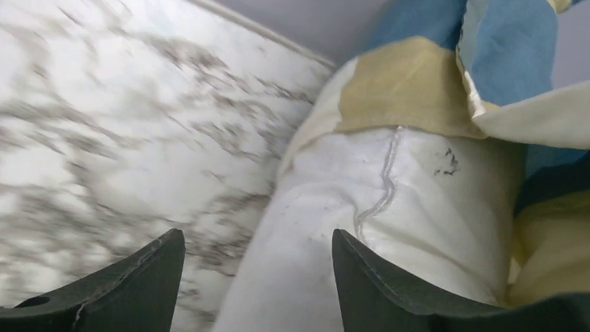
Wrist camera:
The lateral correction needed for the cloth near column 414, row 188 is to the right.
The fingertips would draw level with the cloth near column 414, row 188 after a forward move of 29 millimeters.
